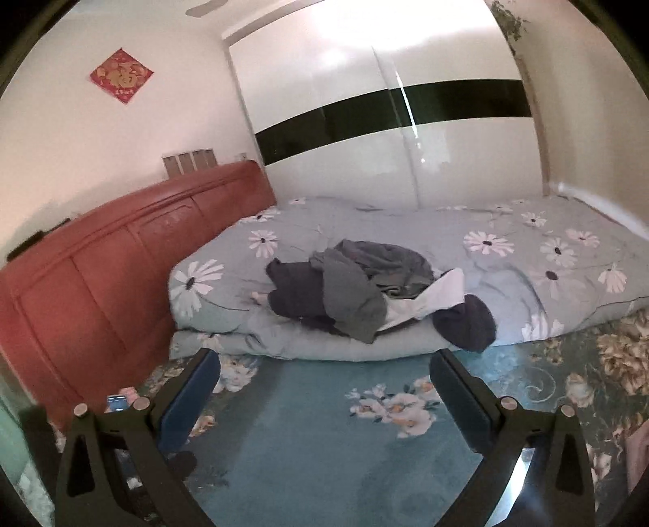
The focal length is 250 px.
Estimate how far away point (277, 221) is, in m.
1.13
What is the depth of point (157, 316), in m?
0.77
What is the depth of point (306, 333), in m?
0.61
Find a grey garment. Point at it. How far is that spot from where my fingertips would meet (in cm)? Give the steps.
Where the fingertips would meet: at (326, 349), depth ~ 12.9 cm
Grey garment: at (355, 303), depth ~ 55.8 cm
Ahead = object depth - fingertip depth = 55.8 - 12.9 = 42.9 cm
Right of the fingertips ~ 6.7 cm
Down from the fingertips ~ 1.5 cm
Distance = sqrt(ahead**2 + right**2 + down**2) = sqrt(42.9**2 + 6.7**2 + 1.5**2) = 43.4 cm
